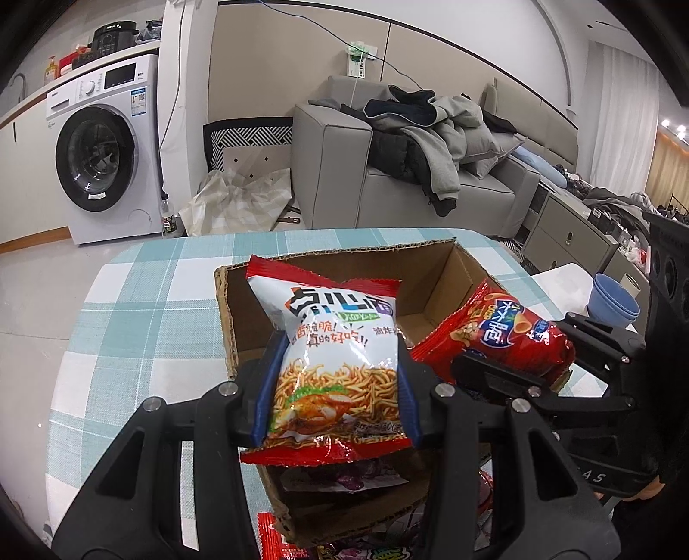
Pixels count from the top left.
1. In this picture, how far from the camera is the spot at pixel 265,392?
79 mm from the camera.
2. What's the depth to the spot at pixel 293,118?
The camera is 1749 mm from the spot at pixel 293,118.
3. What's farther from the viewpoint: the spot at pixel 392,89 or the spot at pixel 343,153?
Probably the spot at pixel 392,89.
4. Compare the depth of the spot at pixel 364,338 and the spot at pixel 213,382; which is closer to the camera?
It looks like the spot at pixel 364,338 is nearer.
